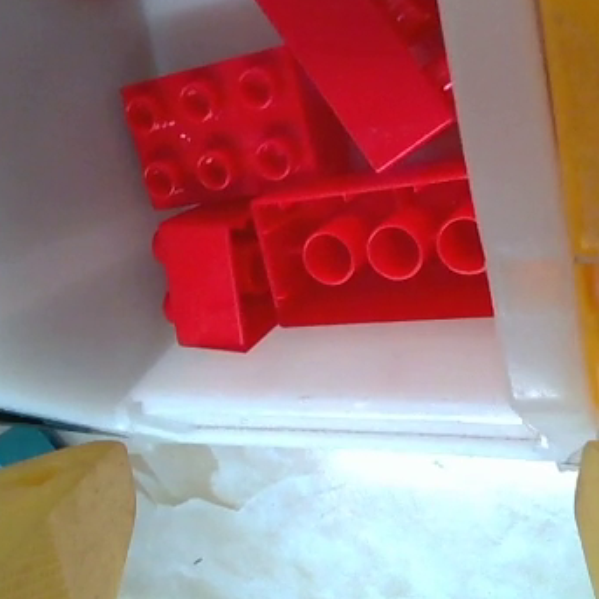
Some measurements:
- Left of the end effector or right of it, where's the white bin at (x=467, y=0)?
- Right
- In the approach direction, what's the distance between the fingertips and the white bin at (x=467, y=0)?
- 1.2 cm
